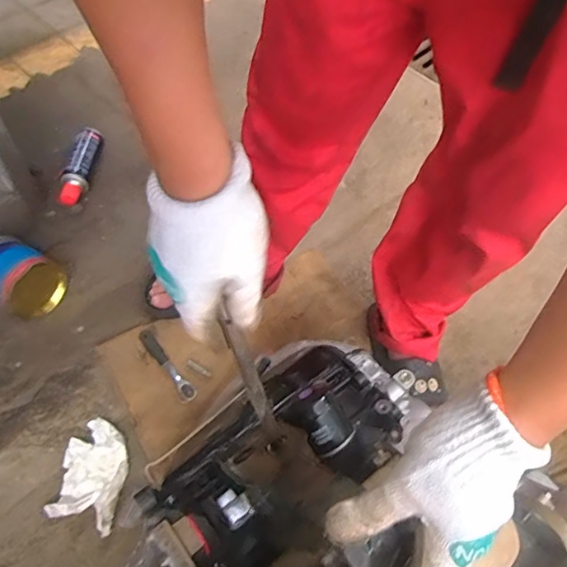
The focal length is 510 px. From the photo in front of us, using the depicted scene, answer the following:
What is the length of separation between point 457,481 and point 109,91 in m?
1.286

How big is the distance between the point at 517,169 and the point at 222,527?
0.518 m

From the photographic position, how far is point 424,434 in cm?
31.6

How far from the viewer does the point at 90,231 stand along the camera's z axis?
41.78 inches

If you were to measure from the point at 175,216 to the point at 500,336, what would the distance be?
0.863 meters

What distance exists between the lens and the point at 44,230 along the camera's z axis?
102.5 centimetres

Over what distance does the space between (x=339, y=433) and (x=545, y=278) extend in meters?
0.742

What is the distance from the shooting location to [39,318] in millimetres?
933

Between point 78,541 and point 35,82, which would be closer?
point 78,541

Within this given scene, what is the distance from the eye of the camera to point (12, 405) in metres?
0.852

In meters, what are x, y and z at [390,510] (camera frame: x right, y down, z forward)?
(0.068, 0.144, 0.320)

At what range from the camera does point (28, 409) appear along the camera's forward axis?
843 millimetres

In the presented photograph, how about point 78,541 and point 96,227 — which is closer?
point 78,541

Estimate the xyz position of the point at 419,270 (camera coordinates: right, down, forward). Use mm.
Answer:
(202, -19, 754)

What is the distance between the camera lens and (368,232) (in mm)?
1133

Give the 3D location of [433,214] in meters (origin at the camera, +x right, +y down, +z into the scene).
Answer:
(0.216, -0.099, 0.728)

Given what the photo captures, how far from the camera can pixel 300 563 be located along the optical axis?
0.512m

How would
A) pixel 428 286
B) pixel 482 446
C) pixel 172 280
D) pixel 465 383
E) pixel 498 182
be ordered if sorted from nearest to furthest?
1. pixel 482 446
2. pixel 172 280
3. pixel 498 182
4. pixel 428 286
5. pixel 465 383

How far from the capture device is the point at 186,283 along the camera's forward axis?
0.335 meters

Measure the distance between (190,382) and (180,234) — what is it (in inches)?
24.30

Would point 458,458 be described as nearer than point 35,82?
Yes

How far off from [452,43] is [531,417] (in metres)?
0.380

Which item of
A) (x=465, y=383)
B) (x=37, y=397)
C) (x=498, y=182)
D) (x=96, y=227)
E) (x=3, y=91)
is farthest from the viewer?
(x=3, y=91)
